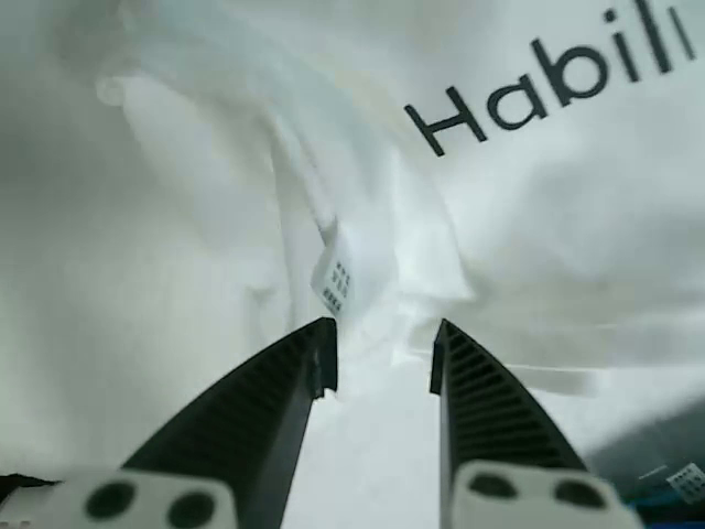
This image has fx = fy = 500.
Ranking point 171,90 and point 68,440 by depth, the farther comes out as point 68,440.
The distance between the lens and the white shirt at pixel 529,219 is 17cm.
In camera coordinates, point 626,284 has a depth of 18cm.
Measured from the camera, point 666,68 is 15cm away.
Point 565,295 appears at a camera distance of 18cm.
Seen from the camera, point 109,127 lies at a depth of 16cm.
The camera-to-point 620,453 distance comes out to 21cm.
